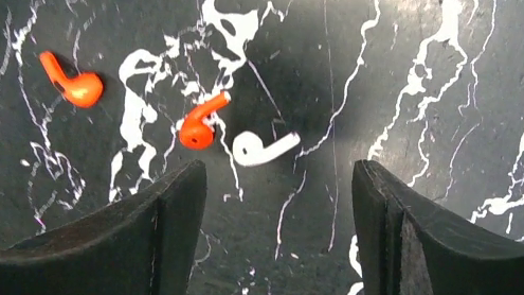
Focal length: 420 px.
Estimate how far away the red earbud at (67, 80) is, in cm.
18.7
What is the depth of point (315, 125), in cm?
20.9
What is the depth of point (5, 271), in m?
0.044
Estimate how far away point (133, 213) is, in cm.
9.1
